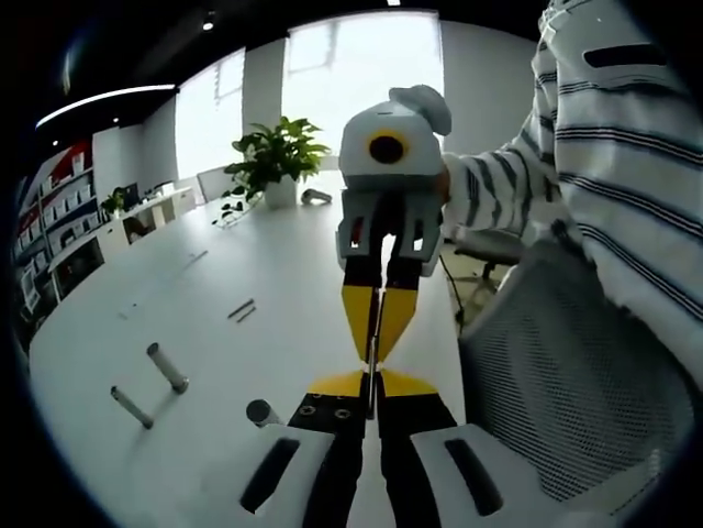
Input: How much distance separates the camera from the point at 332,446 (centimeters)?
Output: 5.3 cm
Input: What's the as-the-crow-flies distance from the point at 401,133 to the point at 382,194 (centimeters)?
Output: 5.5 cm
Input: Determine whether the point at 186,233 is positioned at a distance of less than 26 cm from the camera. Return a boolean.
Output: false
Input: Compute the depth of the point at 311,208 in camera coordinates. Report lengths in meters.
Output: 0.795 m
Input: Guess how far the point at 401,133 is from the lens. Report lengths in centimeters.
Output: 12.9 cm
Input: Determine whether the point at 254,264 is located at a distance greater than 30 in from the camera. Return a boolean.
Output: false
